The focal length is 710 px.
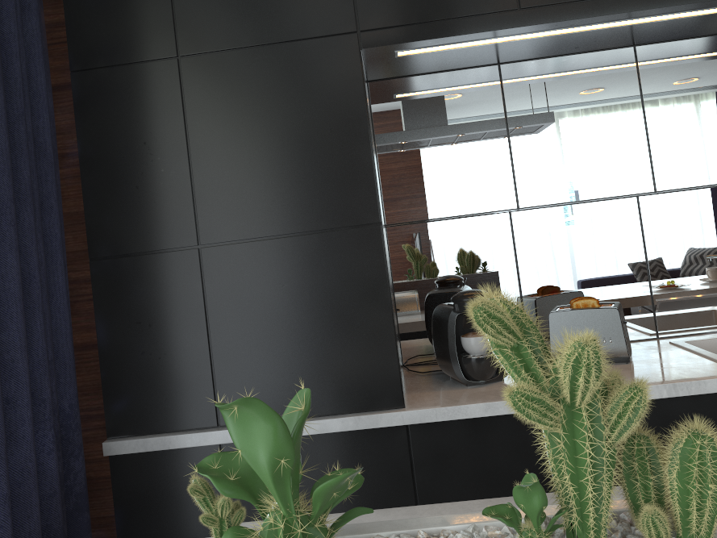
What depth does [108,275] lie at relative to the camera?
223 centimetres

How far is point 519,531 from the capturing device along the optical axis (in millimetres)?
736

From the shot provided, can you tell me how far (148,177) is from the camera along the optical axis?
221 centimetres

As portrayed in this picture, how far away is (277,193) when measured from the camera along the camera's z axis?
7.19 ft

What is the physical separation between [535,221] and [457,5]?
101 centimetres

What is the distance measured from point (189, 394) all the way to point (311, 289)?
0.50 meters

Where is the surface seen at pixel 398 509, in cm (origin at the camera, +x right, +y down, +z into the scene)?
(8, 46, 143)

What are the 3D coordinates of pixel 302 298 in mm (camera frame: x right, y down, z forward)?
(-174, 88, 2202)

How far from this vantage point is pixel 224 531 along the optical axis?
792 millimetres

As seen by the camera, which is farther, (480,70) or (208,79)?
(480,70)

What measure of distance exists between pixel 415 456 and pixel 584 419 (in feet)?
5.10

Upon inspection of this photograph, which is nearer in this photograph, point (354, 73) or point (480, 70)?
point (354, 73)

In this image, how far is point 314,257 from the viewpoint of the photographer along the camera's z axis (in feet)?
7.20

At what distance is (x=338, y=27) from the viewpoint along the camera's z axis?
2.15 meters

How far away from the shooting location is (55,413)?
6.73 ft

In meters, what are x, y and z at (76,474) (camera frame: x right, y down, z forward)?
(-0.84, 0.61, 2.16)

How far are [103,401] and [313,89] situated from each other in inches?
45.9

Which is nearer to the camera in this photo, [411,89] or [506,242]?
[411,89]

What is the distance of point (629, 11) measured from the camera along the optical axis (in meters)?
2.11

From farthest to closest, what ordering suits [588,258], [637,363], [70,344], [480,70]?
1. [588,258]
2. [480,70]
3. [637,363]
4. [70,344]

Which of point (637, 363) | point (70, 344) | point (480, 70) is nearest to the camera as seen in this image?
point (70, 344)

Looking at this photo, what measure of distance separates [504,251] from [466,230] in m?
0.17

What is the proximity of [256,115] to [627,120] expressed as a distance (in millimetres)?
1369
